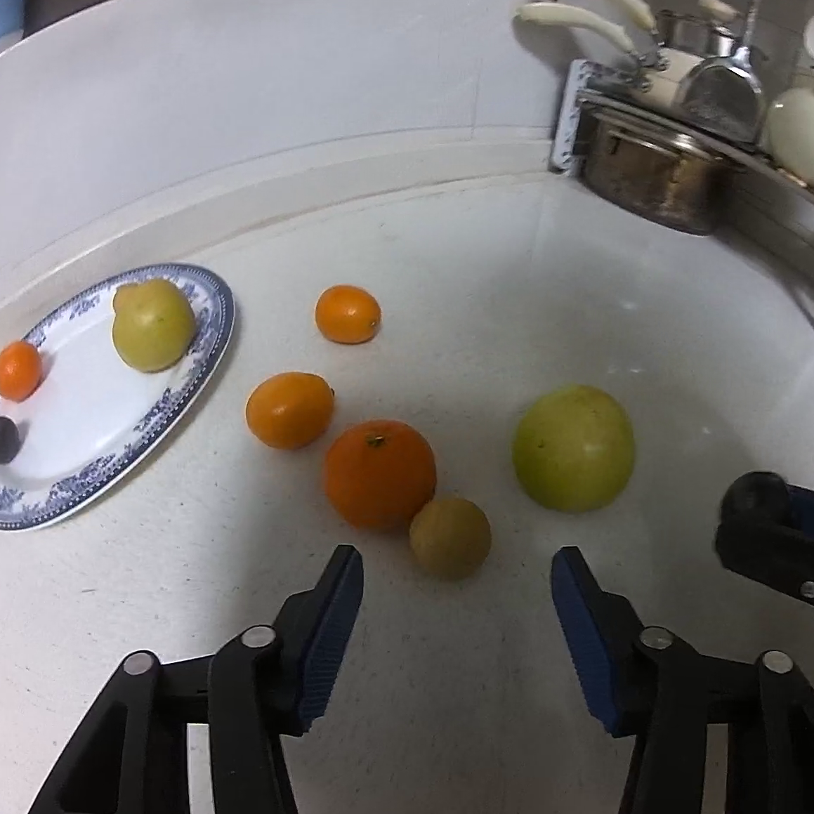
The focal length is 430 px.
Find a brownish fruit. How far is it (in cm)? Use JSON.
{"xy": [449, 538], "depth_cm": 13.4}
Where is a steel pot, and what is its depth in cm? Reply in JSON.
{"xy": [659, 173], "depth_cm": 36.1}
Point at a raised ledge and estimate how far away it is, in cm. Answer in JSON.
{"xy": [320, 178], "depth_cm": 31.8}
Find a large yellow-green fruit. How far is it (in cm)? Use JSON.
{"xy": [573, 456], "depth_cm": 14.4}
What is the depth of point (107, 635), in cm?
11.4
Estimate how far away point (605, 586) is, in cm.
15.1
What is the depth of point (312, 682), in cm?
7.0
